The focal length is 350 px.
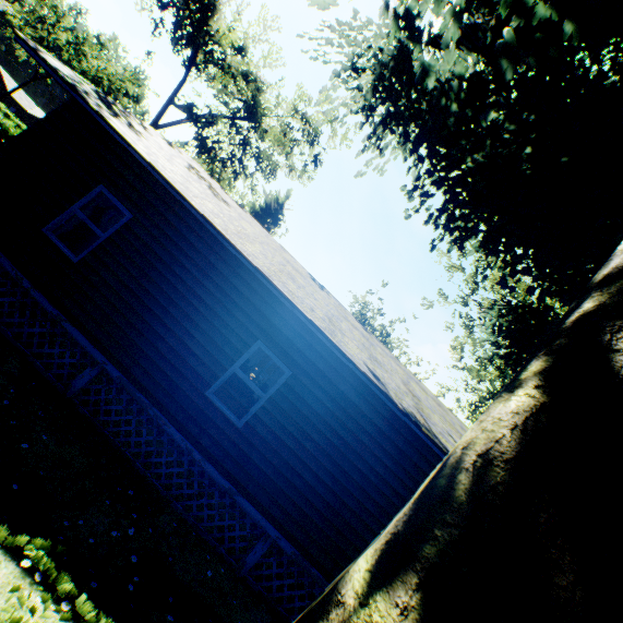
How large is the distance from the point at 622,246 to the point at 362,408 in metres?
6.09

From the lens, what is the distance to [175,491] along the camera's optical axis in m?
7.26

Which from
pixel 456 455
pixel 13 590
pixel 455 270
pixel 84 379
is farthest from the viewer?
pixel 455 270

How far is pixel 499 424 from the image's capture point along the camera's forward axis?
179 centimetres

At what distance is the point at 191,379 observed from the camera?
296 inches

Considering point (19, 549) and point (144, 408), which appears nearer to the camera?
point (19, 549)

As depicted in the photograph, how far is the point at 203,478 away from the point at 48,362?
429cm

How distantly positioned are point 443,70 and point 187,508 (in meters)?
10.9

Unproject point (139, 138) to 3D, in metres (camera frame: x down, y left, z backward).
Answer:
(-3.96, 3.94, -7.93)

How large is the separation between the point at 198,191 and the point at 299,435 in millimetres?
6134

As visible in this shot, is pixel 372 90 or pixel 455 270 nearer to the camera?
pixel 372 90

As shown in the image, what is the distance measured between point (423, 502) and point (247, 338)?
6260 mm

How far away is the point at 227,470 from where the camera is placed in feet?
24.1

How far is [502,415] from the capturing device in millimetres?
1821

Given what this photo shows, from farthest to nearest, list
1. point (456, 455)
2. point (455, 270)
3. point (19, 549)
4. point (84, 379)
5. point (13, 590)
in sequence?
point (455, 270), point (84, 379), point (19, 549), point (13, 590), point (456, 455)

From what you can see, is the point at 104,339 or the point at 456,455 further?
the point at 104,339

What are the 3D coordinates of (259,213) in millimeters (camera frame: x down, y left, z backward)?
(-9231, 4958, -32704)

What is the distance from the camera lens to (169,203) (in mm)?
7993

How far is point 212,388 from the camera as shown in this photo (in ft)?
24.7

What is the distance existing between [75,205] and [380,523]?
9.56m

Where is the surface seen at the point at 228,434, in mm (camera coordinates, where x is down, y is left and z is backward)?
(2592, 1747, -7445)

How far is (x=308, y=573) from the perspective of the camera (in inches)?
288

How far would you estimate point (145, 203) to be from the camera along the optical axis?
7.93m
